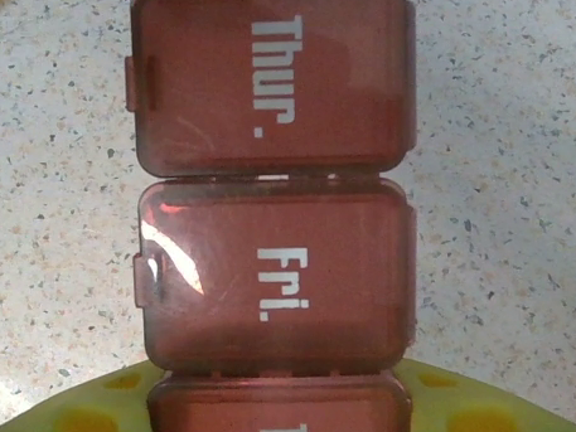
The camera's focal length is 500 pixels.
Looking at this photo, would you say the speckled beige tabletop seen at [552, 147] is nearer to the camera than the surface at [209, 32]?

No

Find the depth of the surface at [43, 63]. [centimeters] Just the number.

22.1

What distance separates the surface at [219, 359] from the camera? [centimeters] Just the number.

7.1

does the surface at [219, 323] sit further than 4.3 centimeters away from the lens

Yes

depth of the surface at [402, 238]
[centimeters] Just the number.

7.0

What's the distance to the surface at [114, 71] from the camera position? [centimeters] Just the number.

22.0

